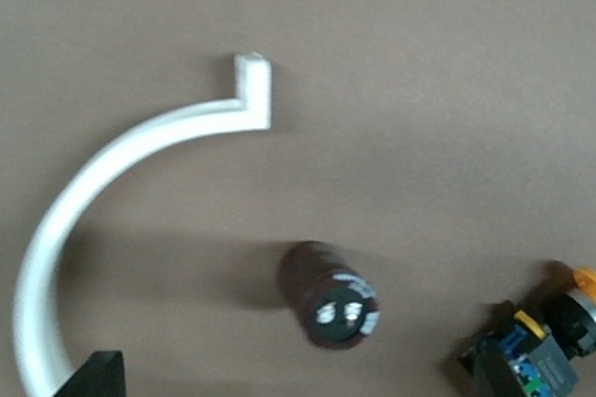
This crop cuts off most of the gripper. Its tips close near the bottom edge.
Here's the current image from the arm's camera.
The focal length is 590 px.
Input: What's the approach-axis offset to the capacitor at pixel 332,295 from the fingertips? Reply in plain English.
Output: In the pointing direction, the distance still to close between the jaws and the capacitor at pixel 332,295 is 1.8 in.
